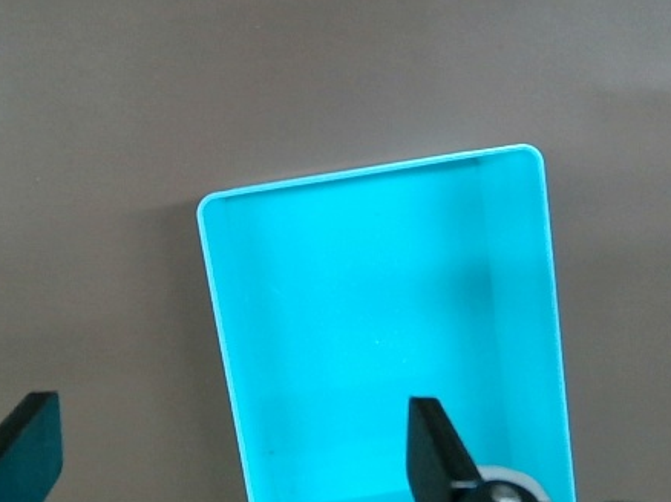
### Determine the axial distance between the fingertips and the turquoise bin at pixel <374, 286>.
Something like 34.3 centimeters.

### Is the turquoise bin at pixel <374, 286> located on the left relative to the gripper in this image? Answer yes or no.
No.

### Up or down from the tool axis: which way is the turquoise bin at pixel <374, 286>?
Move the gripper down.

